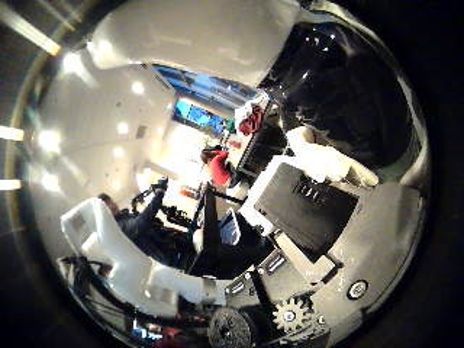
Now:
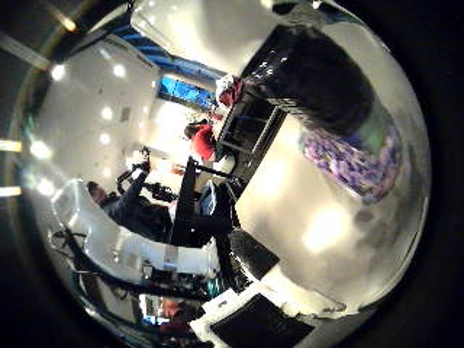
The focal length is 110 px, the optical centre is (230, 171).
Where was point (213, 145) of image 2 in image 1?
[228, 171]
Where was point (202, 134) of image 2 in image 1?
[218, 159]
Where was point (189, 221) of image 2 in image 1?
[215, 251]
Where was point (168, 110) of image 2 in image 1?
[181, 133]
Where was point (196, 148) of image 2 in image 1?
[211, 173]
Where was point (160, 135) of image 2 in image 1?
[171, 155]
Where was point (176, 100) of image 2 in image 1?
[189, 124]
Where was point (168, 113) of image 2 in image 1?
[181, 136]
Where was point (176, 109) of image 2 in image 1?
[188, 132]
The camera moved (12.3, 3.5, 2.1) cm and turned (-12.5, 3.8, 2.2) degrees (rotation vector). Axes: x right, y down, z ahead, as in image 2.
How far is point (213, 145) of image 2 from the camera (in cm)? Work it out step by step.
In image 1: (228, 171)
Lens distortion: small
With the camera's turn undone = (228, 171) rotated by (12.5, -3.8, -2.2) degrees = (220, 147)
Disparity in x = 220 - 213 = 7 px, too small to triangulate
Depth by eye ≈ 192.9 cm
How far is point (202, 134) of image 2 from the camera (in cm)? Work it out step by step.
In image 1: (218, 159)
Lens distortion: small
With the camera's turn undone = (218, 159) rotated by (12.5, -3.8, -2.2) degrees = (209, 134)
Disparity in x = 209 - 202 = 7 px, too small to triangulate
Depth by eye ≈ 179.2 cm
